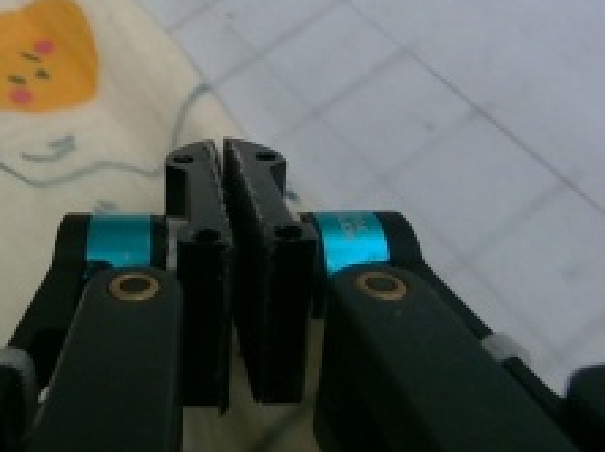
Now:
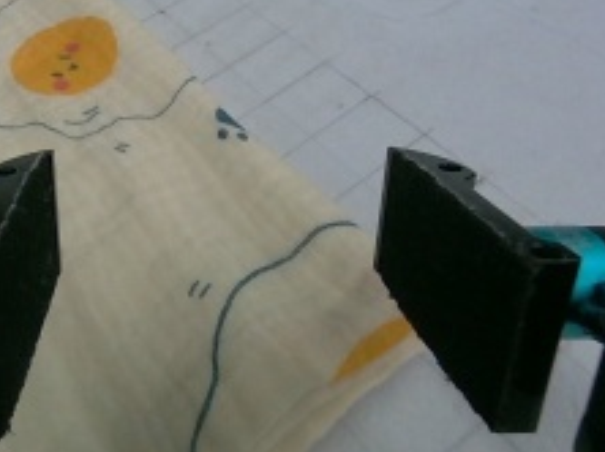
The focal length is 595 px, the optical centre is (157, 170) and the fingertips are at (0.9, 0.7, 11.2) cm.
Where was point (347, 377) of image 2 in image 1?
out of view
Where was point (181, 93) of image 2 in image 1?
[184, 127]
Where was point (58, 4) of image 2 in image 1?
out of view
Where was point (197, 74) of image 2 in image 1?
[211, 73]
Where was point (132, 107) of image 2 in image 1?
[122, 150]
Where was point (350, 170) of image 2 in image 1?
[439, 237]
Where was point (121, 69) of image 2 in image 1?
[108, 88]
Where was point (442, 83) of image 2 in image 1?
[596, 88]
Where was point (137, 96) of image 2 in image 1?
[129, 134]
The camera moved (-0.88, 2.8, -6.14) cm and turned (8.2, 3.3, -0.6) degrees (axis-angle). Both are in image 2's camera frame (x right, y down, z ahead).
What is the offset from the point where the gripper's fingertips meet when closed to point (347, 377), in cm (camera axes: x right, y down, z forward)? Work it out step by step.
In image 1: out of view, so can't triangulate
Estimated depth ≈ 13.1 cm
Right of the camera = (x - centre x) · depth / focal length = (347 - 157) · 13.1 / 595 = 4.2 cm
Down from the camera = (y - centre y) · depth / focal length = (377 - 170) · 13.1 / 595 = 4.6 cm
From the fingertips = (right, down, depth) - fingertips = (4.2, 4.6, 13.1) - (0.9, 0.7, 11.2) = (3.3, 3.9, 1.9) cm
Between the fingers? no
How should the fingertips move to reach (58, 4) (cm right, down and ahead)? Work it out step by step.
In image 1: out of view, so can't triangulate
Estimated depth ≈ 21.5 cm
Right of the camera = (x - centre x) · depth / focal length = (58 - 157) · 21.5 / 595 = -3.6 cm
Down from the camera = (y - centre y) · depth / focal length = (4 - 170) · 21.5 / 595 = -6.0 cm
From the fingertips = (right, down, depth) - fingertips = (-3.6, -6.0, 21.5) - (0.9, 0.7, 11.2) = (-4.5, -6.7, 10.3) cm
Between the fingers? no
